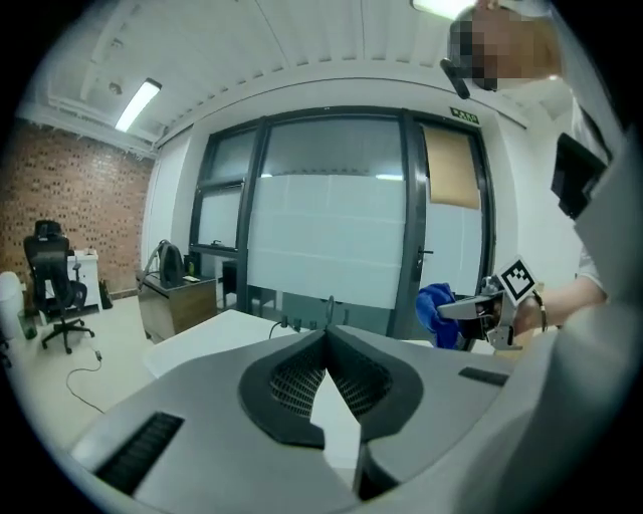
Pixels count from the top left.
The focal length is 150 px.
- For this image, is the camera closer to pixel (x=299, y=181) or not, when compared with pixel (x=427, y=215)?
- No
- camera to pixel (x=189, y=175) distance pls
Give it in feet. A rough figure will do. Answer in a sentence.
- Pixel (x=189, y=175) appears at a camera distance of 4 feet.
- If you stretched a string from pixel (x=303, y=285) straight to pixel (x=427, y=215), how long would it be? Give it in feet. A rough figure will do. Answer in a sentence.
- The distance from pixel (x=303, y=285) to pixel (x=427, y=215) is 4 feet.
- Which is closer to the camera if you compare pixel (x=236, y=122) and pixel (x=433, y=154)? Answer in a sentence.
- In the depth comparison of pixel (x=236, y=122) and pixel (x=433, y=154), the closer one is pixel (x=433, y=154).
